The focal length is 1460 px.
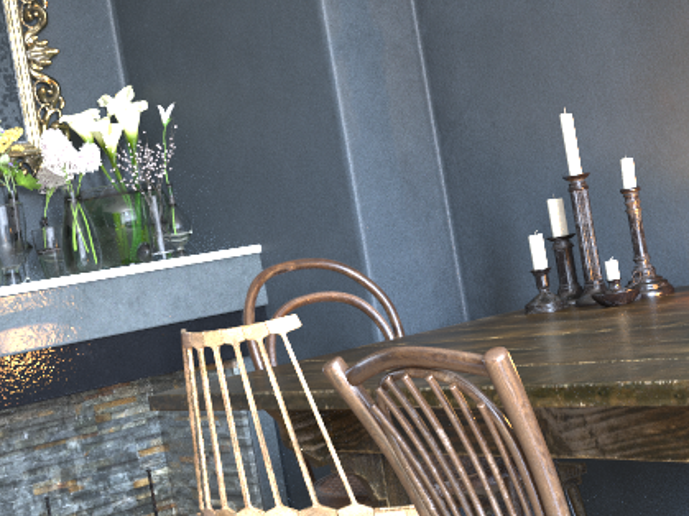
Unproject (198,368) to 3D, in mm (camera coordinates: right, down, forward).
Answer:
(-422, 323, 4299)

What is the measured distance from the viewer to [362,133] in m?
3.77

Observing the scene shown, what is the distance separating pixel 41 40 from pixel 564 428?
277cm

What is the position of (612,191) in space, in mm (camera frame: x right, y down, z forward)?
(634, -158, 3407)

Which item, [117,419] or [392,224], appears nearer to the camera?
[392,224]

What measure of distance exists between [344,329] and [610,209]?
83cm

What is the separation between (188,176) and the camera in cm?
441

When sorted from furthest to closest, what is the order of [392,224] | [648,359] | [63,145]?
[63,145] > [392,224] > [648,359]

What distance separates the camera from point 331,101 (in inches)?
148

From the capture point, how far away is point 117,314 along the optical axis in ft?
12.7

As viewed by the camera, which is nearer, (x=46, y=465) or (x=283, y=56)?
(x=283, y=56)

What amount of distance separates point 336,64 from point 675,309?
145 cm

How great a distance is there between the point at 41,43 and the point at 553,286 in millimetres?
1786

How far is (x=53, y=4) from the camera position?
14.8ft

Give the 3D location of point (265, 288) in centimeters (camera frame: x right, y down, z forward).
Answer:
(-22, 9, 415)

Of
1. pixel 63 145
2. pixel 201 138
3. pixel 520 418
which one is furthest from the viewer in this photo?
pixel 201 138

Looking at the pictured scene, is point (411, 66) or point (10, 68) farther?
point (10, 68)

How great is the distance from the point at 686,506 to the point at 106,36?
7.72 ft

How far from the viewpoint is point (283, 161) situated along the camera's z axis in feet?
13.1

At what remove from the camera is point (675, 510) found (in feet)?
11.1

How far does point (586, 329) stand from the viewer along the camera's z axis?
8.17 ft

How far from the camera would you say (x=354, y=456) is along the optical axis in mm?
2723

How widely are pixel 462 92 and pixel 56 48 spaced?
1.39m
